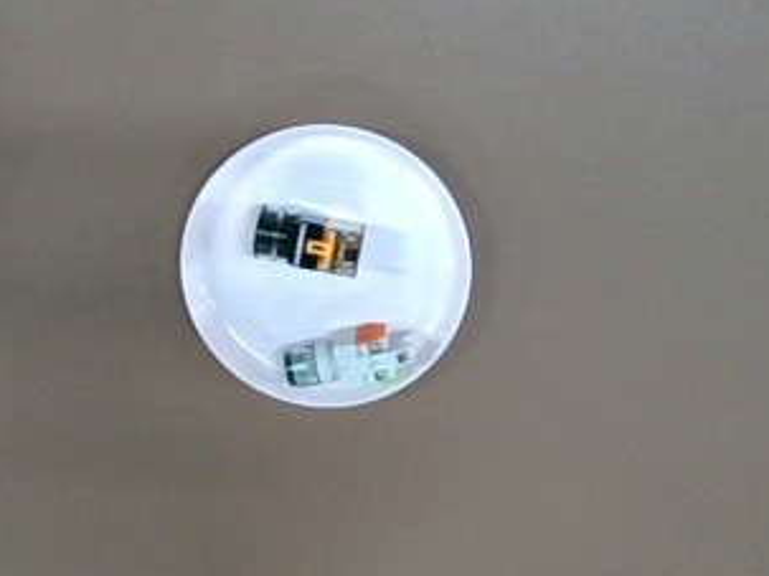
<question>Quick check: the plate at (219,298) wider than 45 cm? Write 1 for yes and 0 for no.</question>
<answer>0</answer>
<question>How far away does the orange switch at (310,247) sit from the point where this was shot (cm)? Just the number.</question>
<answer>63.0</answer>
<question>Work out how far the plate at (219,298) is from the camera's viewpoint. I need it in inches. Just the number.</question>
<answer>25.4</answer>
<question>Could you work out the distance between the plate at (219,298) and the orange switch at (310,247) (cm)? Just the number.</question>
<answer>7.1</answer>
